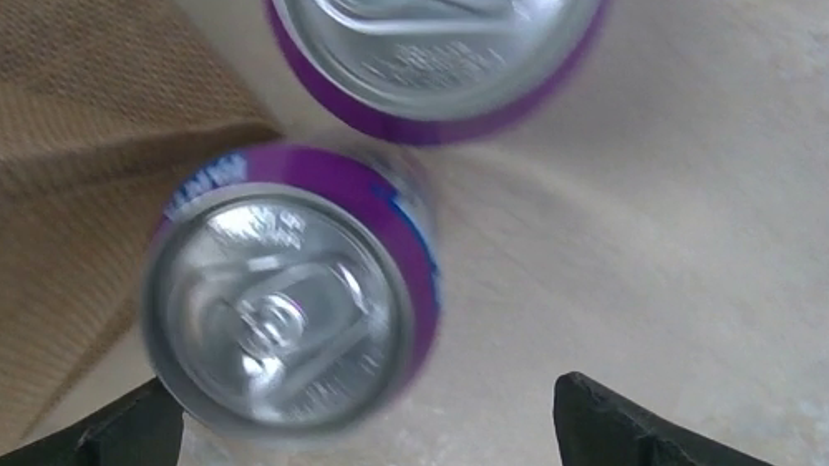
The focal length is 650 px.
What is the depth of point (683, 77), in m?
0.207
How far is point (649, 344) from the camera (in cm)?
23.6
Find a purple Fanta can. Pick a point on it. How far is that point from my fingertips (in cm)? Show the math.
Where the fingertips would meet: pixel (367, 384), depth: about 15.0 cm
Purple Fanta can: pixel (430, 24), depth: about 10.7 cm
Forward = object depth - fingertip depth = 10.7 - 15.0 = -4.3 cm
Right of the fingertips: about 1.1 cm
Down from the fingertips: about -6.4 cm
Total distance = sqrt(forward^2 + right^2 + down^2) = sqrt((-4.3)^2 + 1.1^2 + (-6.4)^2) = 7.8 cm
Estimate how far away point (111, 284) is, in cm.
17.5
